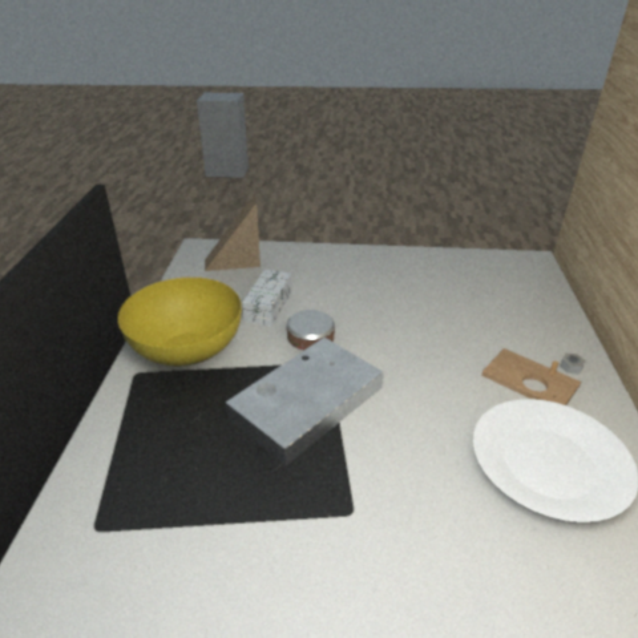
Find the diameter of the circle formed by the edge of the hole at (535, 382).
0.039 meters
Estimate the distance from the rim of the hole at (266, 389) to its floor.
0.010 meters
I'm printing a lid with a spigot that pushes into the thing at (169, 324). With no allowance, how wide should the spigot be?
0.200 meters
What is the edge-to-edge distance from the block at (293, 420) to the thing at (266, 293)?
0.121 meters
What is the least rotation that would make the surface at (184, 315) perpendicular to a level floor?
49°
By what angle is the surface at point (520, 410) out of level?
24°
